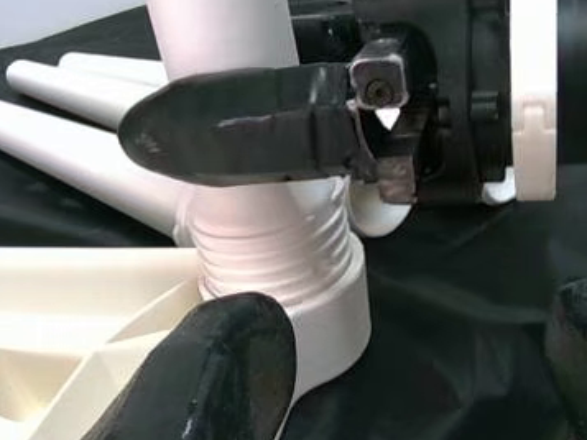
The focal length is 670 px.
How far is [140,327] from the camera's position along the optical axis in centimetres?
20.8

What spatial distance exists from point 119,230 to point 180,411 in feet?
0.83

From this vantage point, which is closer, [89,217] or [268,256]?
[268,256]

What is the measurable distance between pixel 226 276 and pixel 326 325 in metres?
0.03

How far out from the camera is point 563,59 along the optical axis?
0.15m

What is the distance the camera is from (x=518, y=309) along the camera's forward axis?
0.24 metres

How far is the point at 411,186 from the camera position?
0.492 feet

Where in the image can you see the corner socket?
[329, 327]

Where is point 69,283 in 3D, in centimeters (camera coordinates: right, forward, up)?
(-7.7, 24.5, -2.3)

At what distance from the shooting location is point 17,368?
0.688ft

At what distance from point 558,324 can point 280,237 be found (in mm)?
104

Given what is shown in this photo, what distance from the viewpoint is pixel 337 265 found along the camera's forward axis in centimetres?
20.1

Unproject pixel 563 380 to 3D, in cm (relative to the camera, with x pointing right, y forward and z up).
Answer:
(3.8, 9.2, -2.3)

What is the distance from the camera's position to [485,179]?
0.543ft

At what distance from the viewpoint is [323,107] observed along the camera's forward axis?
143mm

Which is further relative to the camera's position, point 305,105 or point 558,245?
point 558,245

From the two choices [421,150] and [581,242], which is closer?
[421,150]

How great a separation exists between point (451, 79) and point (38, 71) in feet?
1.28
